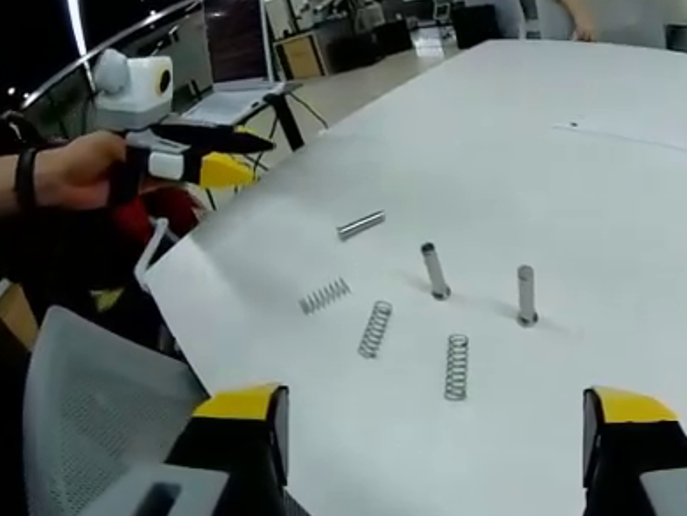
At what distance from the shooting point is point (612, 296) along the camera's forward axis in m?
0.25

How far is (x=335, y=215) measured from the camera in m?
0.50

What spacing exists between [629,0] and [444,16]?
4.45 m

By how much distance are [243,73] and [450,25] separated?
198.03 inches

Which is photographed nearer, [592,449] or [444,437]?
[592,449]

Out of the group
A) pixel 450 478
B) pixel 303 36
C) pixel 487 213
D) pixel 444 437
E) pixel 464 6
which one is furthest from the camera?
pixel 303 36

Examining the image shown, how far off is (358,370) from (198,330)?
0.23 metres

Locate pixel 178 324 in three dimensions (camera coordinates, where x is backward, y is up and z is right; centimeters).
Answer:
(-45.0, -8.8, -21.8)

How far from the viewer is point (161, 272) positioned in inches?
22.70

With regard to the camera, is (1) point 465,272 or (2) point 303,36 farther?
(2) point 303,36

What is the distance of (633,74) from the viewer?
533mm

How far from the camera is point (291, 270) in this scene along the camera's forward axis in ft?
1.45

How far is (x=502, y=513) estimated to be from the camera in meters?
0.18

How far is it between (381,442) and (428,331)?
0.10 m

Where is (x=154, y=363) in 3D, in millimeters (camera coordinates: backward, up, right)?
(-359, -114, -211)

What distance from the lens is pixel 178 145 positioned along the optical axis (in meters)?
0.30

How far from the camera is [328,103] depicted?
144.40 inches

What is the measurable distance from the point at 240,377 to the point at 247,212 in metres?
0.33

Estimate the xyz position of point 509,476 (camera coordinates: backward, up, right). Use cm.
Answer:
(-19.2, -14.4, 9.7)

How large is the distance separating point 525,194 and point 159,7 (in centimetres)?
660.0

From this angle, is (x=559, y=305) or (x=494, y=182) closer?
(x=559, y=305)

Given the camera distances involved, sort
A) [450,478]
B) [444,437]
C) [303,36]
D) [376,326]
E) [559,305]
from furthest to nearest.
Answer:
1. [303,36]
2. [376,326]
3. [559,305]
4. [444,437]
5. [450,478]

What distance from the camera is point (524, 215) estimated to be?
361 millimetres
